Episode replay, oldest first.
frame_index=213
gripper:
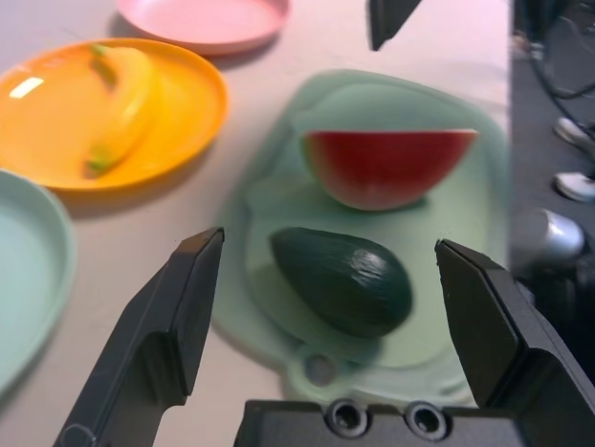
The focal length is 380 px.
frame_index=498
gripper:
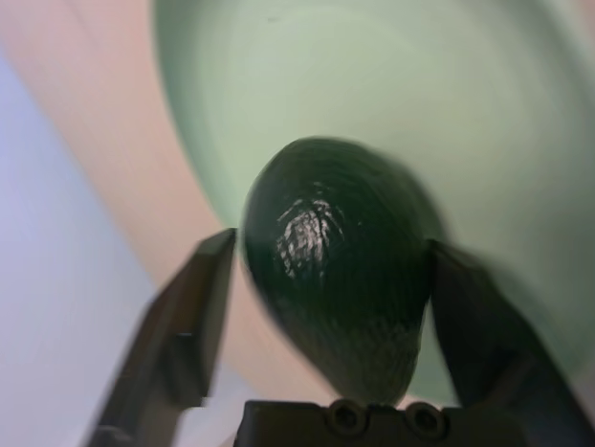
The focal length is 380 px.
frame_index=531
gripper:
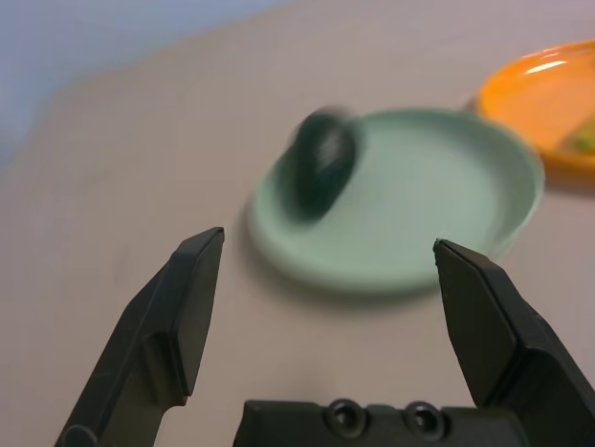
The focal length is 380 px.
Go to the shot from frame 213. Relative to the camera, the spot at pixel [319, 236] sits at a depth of 225 millimeters.
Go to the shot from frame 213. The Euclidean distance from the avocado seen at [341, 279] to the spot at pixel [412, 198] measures 123 millimeters.
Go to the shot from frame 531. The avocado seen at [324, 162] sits 274 millimeters from the camera.
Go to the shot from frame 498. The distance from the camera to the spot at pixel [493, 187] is 106 millimeters.
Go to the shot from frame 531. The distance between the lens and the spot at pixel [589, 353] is 164 millimeters.
